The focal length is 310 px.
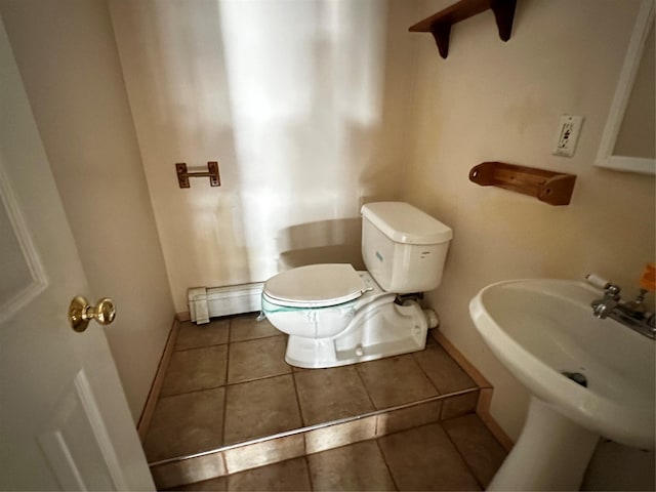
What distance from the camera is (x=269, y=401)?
52.2 inches

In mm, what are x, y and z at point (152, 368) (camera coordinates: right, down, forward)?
(-771, 537, 1354)

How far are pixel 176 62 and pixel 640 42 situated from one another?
1596mm

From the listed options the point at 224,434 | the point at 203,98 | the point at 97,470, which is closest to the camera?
the point at 97,470

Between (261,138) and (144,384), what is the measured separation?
1231 mm

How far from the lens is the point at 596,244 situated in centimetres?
84

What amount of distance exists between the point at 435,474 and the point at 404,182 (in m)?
1.41

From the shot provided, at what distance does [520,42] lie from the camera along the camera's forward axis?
1.01 meters

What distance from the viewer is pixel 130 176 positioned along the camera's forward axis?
1.32 metres

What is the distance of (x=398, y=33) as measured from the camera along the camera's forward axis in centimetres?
155

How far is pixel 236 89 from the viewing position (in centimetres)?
148

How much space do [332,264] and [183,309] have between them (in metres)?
0.97

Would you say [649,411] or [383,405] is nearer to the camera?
[649,411]

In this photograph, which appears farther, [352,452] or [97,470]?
[352,452]

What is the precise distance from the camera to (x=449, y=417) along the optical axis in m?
1.38

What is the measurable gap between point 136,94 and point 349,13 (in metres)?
1.06

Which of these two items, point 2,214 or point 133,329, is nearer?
point 2,214

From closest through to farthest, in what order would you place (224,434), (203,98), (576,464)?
(576,464) → (224,434) → (203,98)

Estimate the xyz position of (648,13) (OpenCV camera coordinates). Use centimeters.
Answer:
(71, -51, 68)

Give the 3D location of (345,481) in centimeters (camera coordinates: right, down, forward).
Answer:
(7, 87, 115)

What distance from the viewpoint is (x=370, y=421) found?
1.27 metres

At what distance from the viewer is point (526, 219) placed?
41.4 inches

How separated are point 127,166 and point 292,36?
3.14 feet
